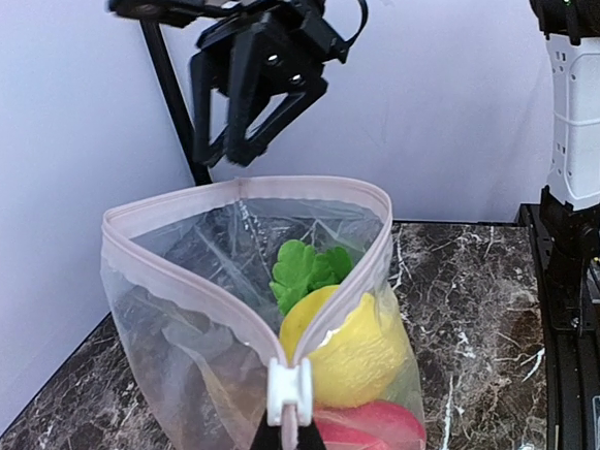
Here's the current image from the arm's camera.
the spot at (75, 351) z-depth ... 51.9 cm.
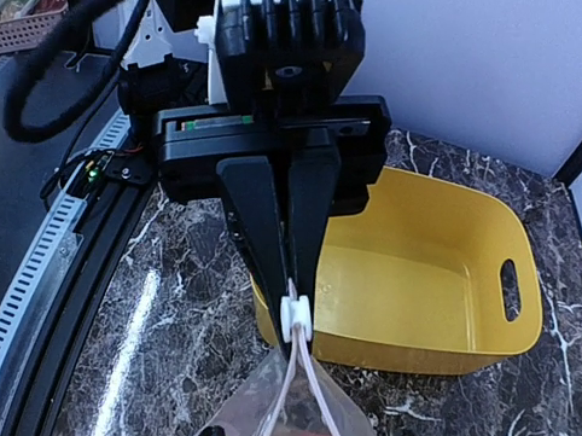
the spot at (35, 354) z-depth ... 38.8 cm.
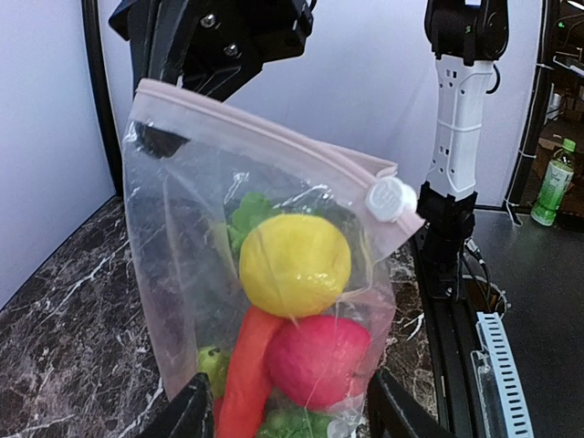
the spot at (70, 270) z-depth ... 49.3 cm.
